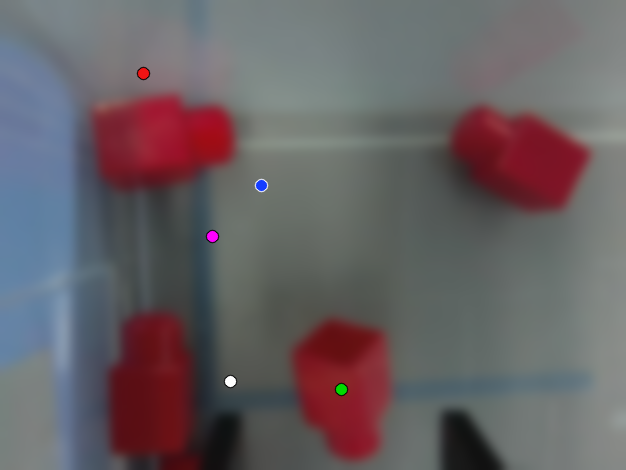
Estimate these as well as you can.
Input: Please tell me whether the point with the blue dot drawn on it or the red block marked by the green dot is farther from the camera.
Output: the point with the blue dot drawn on it
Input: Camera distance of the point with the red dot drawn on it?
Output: 7.9 inches
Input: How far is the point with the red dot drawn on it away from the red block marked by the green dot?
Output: 5.8 inches
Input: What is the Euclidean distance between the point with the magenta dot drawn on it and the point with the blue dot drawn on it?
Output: 1.4 inches
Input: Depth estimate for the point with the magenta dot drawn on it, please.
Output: 10.1 inches
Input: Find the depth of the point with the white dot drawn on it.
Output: 10.2 inches
